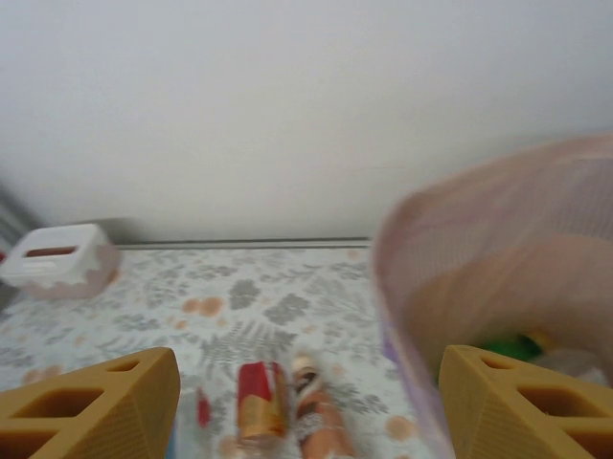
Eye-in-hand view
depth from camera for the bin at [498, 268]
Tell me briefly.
About 36.3 centimetres.
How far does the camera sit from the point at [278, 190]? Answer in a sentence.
It's about 67.6 centimetres away.
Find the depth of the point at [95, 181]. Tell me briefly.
Maybe 76.1 centimetres.
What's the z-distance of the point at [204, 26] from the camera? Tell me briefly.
About 48.3 centimetres.
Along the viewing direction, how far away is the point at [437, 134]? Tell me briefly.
Looks like 53.2 centimetres.
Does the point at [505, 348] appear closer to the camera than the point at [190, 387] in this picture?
Yes.
